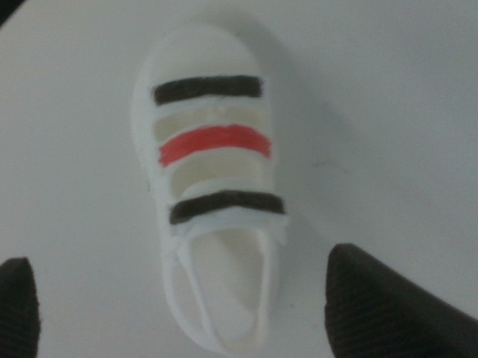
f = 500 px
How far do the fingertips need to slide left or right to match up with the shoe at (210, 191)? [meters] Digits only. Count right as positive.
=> +0.011
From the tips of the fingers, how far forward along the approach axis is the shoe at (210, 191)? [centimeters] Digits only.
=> 6.7
